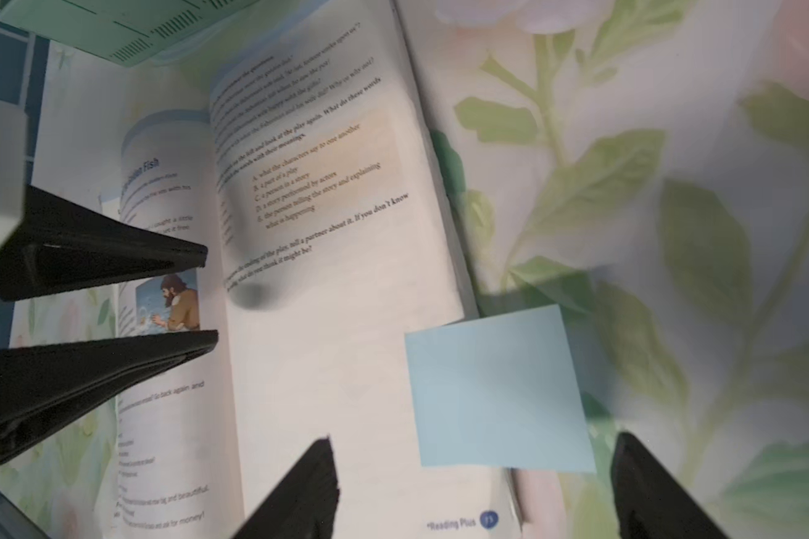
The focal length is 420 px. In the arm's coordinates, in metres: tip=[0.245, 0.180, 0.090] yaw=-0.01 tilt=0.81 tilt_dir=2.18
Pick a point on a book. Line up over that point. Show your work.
Book: pixel (294, 177)
Spot straight below the gripper: (551, 390)
Error right in the image ≈ -0.145 m
Error up in the image ≈ 0.090 m
Image right, in the arm's axes = (cos(yaw), sin(yaw)) = (cos(-0.01), sin(-0.01)) = (1.000, -0.010)
Image up, in the arm's axes = (-sin(yaw), cos(yaw)) = (0.010, 1.000)
Move = error right × image right + error up × image up = -0.145 × (1.000, -0.010) + 0.090 × (0.010, 1.000) = (-0.144, 0.091) m
Goal = tip + move = (0.245, 0.180) + (-0.144, 0.091) = (0.101, 0.271) m
Length of the move = √((-0.144)² + 0.091²) = 0.170 m
Lined up before moving (within 0.02 m)? 0.170 ≥ 0.02, so no
